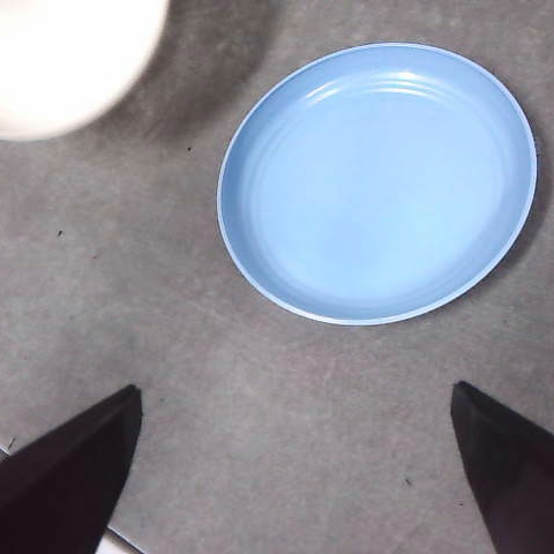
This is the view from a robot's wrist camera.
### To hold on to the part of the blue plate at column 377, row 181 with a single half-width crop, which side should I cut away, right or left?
left

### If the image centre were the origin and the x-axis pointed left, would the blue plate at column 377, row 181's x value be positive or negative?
negative

